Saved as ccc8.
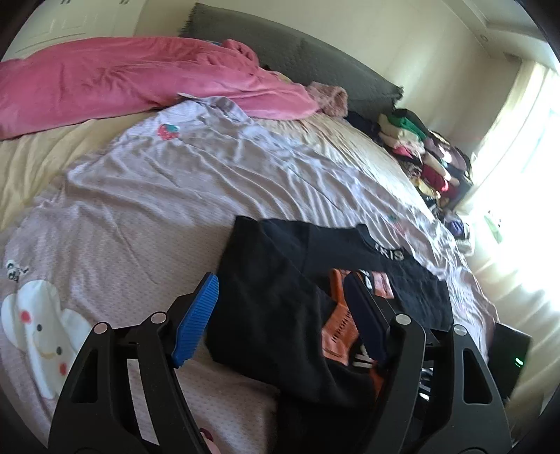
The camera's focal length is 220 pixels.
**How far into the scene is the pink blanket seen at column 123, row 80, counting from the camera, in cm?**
Its depth is about 36.7 centimetres.

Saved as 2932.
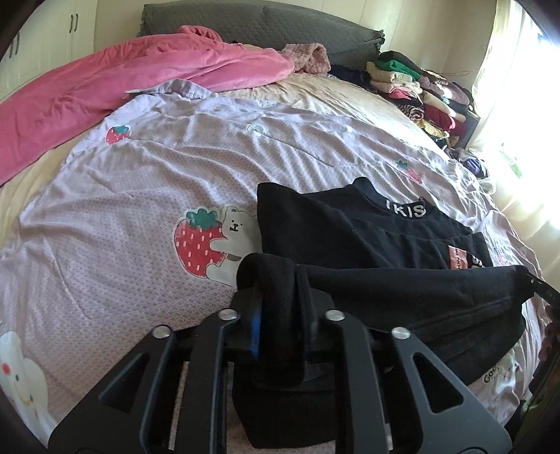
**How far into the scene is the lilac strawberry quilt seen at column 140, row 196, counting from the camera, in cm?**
It's 19.5 centimetres away.

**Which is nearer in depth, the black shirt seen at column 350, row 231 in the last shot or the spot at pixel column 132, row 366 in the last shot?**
The spot at pixel column 132, row 366 in the last shot is closer.

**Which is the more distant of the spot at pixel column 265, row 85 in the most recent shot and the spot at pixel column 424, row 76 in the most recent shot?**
The spot at pixel column 424, row 76 in the most recent shot, it's more distant.

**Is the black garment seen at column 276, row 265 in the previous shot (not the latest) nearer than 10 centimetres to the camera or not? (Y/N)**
N.

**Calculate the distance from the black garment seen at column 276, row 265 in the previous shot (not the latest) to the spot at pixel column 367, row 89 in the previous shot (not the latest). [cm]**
Somewhere around 204.4 centimetres.

